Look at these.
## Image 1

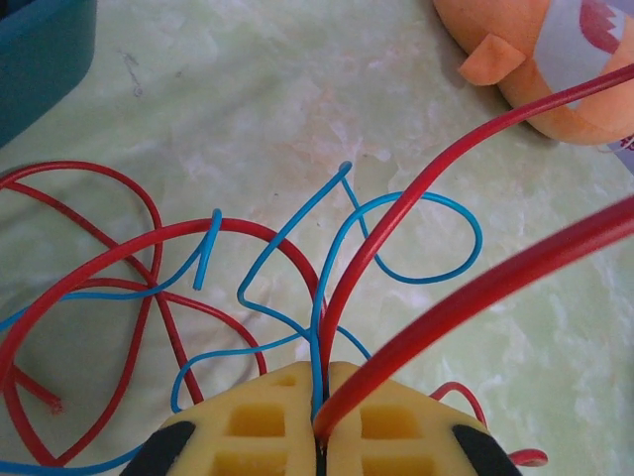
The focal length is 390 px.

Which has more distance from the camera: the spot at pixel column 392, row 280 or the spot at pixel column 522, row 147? The spot at pixel column 522, row 147.
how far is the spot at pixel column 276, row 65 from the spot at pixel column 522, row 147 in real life 22.0 centimetres.
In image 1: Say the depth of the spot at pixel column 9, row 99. 13.0 centimetres.
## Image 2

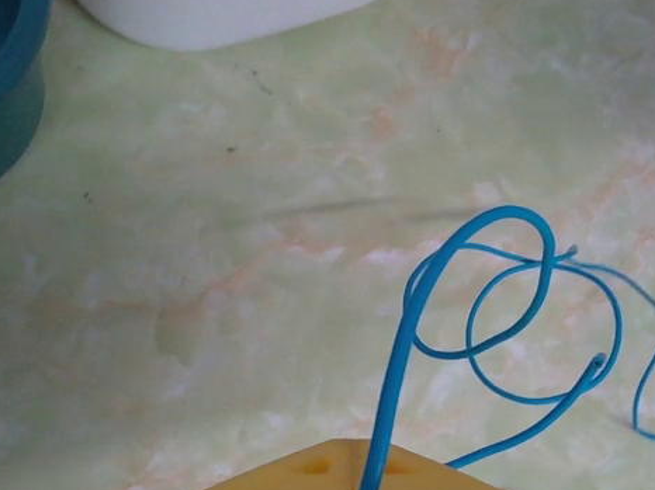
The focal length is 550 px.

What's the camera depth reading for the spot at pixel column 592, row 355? 23.6 centimetres.
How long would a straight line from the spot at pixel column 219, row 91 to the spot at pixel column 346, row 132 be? 5.2 centimetres.
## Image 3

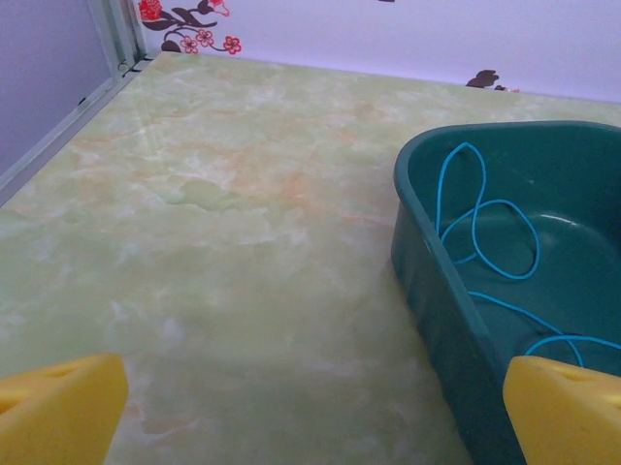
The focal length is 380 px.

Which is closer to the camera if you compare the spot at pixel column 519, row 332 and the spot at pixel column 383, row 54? The spot at pixel column 519, row 332.
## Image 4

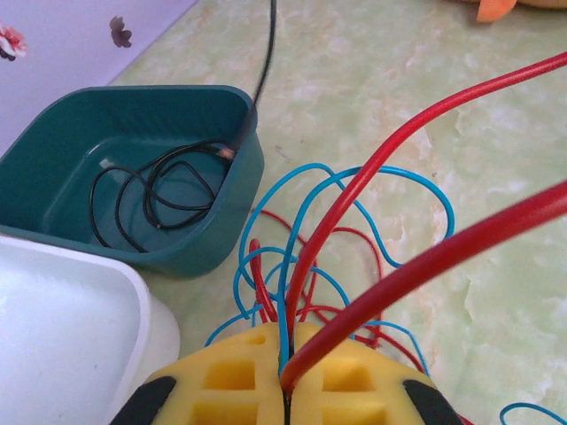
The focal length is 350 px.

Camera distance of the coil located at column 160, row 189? 33.8 centimetres.
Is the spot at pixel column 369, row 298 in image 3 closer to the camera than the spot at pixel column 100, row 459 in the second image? No.
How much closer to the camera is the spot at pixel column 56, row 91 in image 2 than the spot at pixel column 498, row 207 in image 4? 5.4 centimetres.
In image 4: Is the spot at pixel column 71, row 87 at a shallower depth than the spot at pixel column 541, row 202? No.
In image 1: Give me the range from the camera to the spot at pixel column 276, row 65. 23.7 centimetres.
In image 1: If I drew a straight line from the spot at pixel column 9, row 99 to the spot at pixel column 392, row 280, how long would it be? 18.4 centimetres.
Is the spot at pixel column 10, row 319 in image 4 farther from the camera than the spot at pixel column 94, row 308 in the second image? Yes.
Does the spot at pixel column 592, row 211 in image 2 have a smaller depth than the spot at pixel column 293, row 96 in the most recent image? Yes.
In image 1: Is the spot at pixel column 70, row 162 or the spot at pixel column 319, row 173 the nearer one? The spot at pixel column 70, row 162.
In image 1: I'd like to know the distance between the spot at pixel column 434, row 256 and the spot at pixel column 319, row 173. 8.7 centimetres.
